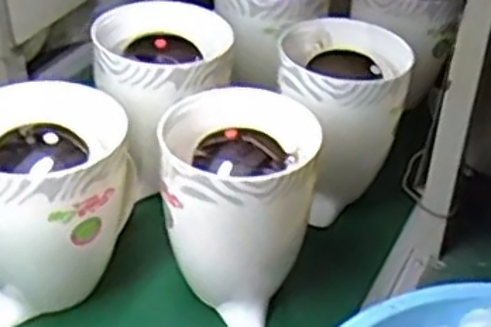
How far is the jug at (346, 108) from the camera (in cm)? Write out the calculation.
Endpoints: (328, 16), (328, 226)
Actual size ≈ 24.4 cm
Size in the image = 226 - 16 = 210 px
Focal length ≈ 830 px
Depth = focal length · actual size / size in the image = 830 · 24.4 / 210 = 96.4 cm
